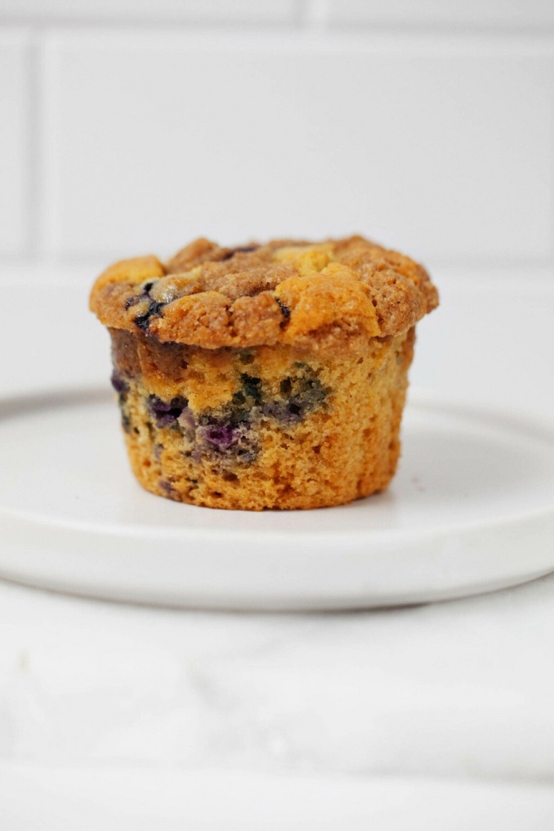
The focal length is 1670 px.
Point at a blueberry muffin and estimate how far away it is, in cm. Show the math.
Location: (262, 369)
Opposite edges: (113, 383), (412, 354)
Span in the image = sqrt((412 - 113)^2 + (383 - 354)^2) = 300 px
True span ≈ 6.9 cm
Depth = focal length * true span / span in the image = 1670 * 6.9 / 300 = 38.4 cm
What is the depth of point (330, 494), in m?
0.388
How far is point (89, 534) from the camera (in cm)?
34.0
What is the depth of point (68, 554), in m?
0.343
